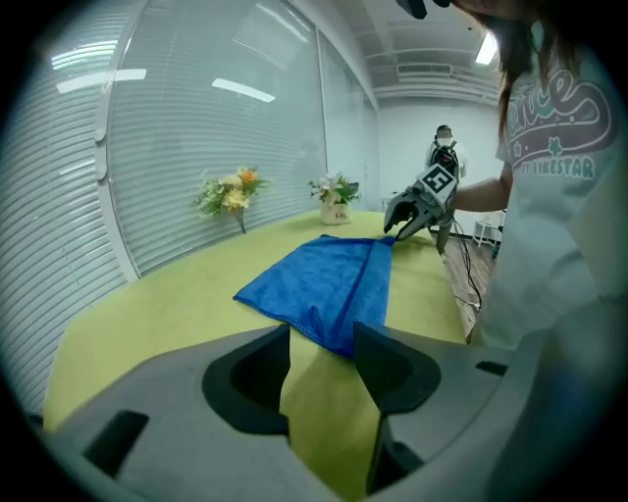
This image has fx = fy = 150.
the spot at <235, 317> depth estimate (m)	0.17
the spot at <397, 190> distance from viewpoint (m)	2.54
depth reading for the spot at <308, 243> (m)	0.34
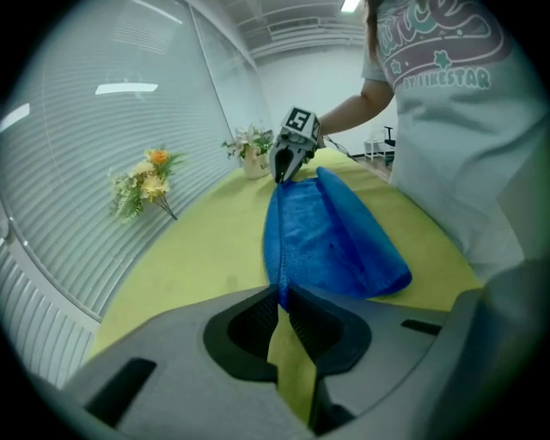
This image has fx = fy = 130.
the spot at <356, 142> depth estimate (m)	2.63
the spot at <388, 150> distance from viewpoint (m)	2.46
depth reading for the spot at <280, 138> (m)	0.32
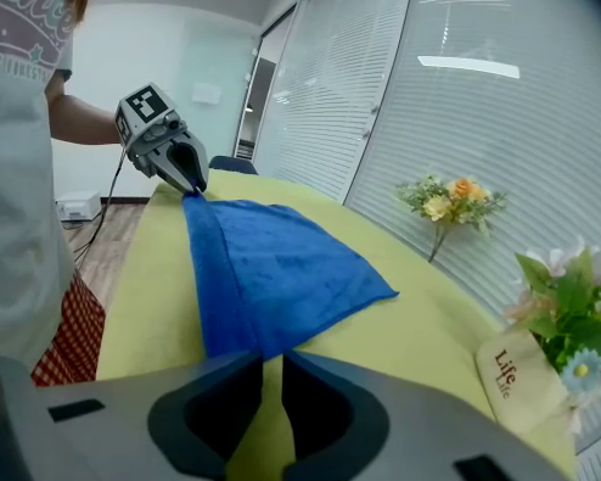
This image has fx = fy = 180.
the spot at <104, 203> depth estimate (m)	1.55
the spot at <271, 410> distance from viewpoint (m)	0.07
depth reading for the spot at <123, 300> (m)	0.09
